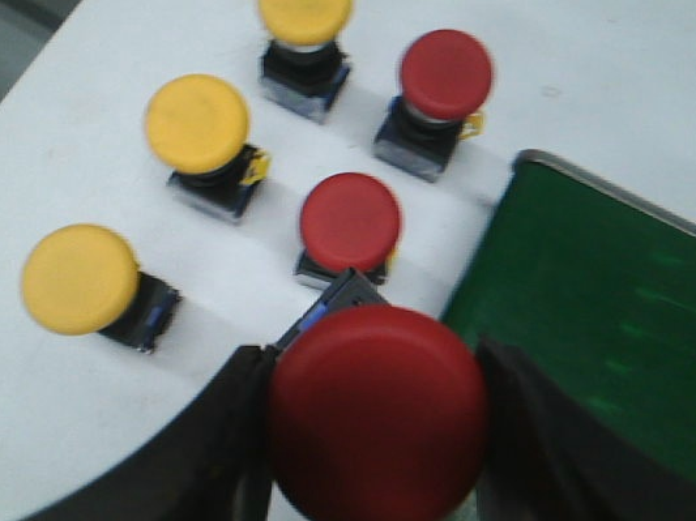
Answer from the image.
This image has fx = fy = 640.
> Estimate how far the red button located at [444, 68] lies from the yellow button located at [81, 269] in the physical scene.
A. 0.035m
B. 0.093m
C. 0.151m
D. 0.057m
C. 0.151m
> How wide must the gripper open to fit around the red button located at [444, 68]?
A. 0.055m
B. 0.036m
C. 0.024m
B. 0.036m
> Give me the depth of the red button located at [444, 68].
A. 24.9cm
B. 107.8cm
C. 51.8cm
A. 24.9cm
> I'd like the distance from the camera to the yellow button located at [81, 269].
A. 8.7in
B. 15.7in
A. 8.7in
